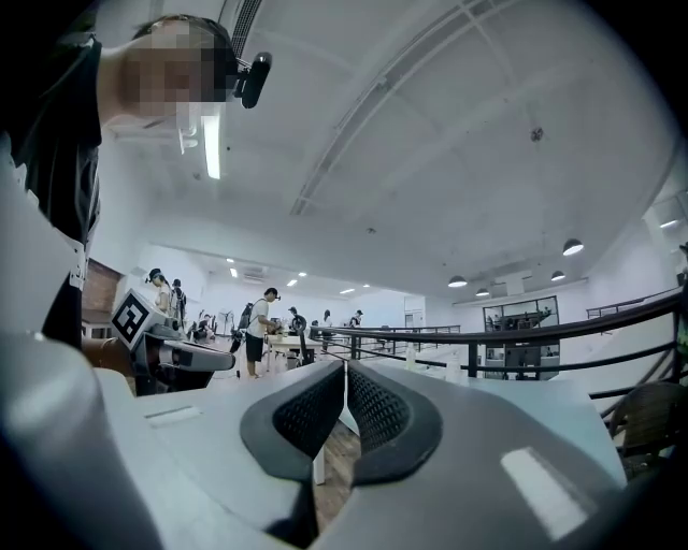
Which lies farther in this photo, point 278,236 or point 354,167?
point 278,236

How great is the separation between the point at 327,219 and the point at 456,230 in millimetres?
3535

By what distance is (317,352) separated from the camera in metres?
2.781

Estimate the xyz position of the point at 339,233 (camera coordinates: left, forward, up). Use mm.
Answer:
(125, 4123, 1200)

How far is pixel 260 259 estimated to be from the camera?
323.2cm

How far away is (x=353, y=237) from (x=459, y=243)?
3.318 meters

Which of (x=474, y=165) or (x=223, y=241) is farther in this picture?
(x=223, y=241)

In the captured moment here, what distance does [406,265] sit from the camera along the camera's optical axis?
5.145 meters

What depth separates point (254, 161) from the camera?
7.276 ft

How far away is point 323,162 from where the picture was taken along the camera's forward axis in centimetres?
228.1

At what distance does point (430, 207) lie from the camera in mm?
3319

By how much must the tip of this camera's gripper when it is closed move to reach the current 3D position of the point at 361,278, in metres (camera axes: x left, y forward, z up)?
(-0.490, 4.281, 0.079)

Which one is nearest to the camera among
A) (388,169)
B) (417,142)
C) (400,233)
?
(417,142)

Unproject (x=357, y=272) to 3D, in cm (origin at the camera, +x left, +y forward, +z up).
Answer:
(-36.2, 433.9, 19.9)

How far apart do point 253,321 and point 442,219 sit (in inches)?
185.09

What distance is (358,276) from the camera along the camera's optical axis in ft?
14.286

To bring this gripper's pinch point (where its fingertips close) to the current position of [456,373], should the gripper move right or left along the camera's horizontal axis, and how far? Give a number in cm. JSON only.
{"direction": "right", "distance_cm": 62.0}

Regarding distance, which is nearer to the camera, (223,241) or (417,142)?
(417,142)

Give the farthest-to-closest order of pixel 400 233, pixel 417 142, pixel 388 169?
pixel 400 233 > pixel 388 169 > pixel 417 142

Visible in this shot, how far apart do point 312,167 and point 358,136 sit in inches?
35.89

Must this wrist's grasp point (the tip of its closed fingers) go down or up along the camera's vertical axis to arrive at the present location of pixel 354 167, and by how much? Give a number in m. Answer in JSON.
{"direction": "up", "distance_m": 2.036}

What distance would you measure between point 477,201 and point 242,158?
188.94 inches

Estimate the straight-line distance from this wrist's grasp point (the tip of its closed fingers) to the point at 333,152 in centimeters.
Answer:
282.2

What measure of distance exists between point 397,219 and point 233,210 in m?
3.824

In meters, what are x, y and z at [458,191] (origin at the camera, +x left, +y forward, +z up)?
(-2.385, 2.730, 1.838)

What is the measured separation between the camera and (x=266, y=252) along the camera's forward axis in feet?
10.818

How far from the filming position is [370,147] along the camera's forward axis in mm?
2136
